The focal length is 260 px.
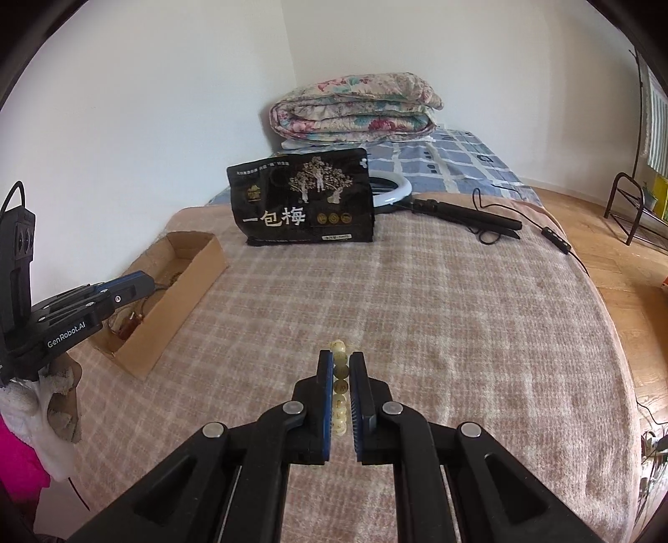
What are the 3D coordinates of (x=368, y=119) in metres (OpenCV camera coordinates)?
(0.138, -0.727, 0.915)

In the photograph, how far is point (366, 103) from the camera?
857mm

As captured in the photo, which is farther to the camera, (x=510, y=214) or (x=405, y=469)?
(x=510, y=214)

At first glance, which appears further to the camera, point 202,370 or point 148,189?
point 148,189

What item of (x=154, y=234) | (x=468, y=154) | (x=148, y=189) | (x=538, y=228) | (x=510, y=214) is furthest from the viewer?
(x=468, y=154)

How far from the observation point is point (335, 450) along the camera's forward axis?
19.5cm

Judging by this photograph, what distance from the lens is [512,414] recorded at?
182mm

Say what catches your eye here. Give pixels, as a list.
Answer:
- pale bead bracelet (339, 376)

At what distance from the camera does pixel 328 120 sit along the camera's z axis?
0.94m

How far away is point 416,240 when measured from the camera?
0.39 meters

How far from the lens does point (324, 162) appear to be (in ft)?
1.12

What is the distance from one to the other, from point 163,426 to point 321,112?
116.7cm

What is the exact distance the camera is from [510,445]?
16.3cm

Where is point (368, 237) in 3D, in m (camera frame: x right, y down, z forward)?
(0.051, -0.084, 0.404)

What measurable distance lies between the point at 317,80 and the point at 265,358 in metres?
1.58

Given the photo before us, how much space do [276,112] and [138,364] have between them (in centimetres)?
110.0

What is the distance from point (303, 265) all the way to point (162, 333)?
233 millimetres

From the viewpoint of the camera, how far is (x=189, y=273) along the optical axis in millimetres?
329
